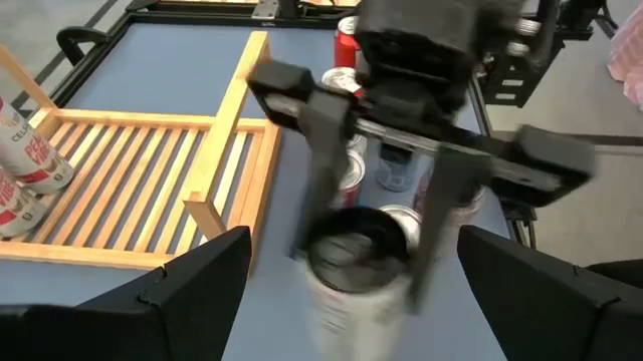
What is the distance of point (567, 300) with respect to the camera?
6.4 cm

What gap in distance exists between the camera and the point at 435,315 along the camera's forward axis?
36.3cm

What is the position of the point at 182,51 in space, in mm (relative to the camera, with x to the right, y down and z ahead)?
(-286, -265, 649)

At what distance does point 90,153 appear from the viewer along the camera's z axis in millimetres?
477

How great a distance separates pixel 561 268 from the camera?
0.071 meters

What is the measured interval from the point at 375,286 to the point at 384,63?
4.49 inches

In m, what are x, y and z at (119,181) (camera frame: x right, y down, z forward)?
(-0.283, -0.003, 0.444)

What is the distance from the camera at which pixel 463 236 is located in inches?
4.11

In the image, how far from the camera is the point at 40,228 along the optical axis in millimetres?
398

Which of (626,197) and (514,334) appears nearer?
(514,334)

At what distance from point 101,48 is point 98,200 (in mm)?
390

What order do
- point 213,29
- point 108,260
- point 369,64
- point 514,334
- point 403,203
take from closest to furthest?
point 514,334, point 369,64, point 108,260, point 403,203, point 213,29

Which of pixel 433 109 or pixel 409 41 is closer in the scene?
pixel 409 41

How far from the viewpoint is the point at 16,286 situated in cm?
35.1

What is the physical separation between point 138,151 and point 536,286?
1.730ft

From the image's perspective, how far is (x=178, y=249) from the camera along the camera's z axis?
1.270 ft

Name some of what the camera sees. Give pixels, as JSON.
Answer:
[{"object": "black-topped can", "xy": [351, 262]}]

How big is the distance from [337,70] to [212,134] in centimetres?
20.5
